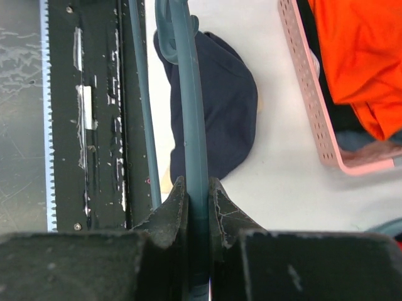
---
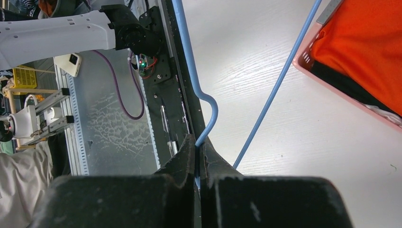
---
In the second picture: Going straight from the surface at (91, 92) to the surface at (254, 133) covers 57.6 cm.
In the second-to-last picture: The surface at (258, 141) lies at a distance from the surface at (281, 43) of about 16.2 cm.
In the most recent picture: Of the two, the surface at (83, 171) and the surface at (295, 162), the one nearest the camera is the surface at (295, 162).
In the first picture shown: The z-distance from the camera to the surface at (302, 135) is 41.9 cm.
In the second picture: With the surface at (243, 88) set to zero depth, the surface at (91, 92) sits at 27.7 cm.
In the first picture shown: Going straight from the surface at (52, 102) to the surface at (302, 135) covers 40.0 cm.
